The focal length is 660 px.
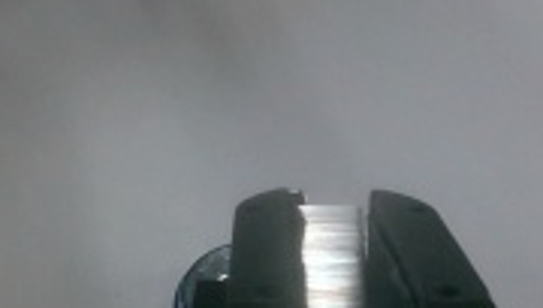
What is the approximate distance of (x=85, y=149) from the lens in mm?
213

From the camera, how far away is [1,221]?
197 mm

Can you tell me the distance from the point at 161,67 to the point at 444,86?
9.8 cm

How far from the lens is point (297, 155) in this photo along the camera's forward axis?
208mm

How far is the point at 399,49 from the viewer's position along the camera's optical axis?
23.6cm

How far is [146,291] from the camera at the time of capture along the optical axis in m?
0.180

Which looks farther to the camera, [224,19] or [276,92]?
[224,19]

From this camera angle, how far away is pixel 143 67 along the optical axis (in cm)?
23.5

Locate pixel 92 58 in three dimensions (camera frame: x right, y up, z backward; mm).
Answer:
(-65, 34, -239)

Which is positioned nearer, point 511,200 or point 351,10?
point 511,200

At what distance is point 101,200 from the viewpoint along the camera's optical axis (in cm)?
20.0

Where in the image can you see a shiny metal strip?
(330, 264)

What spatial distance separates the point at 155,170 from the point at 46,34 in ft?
0.263

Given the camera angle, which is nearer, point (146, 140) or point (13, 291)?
point (13, 291)

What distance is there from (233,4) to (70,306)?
13.1 cm

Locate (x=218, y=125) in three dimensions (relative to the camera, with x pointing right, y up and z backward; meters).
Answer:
(-0.017, 0.009, -0.217)

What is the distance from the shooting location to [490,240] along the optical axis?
0.611 feet

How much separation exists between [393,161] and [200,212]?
2.44 inches
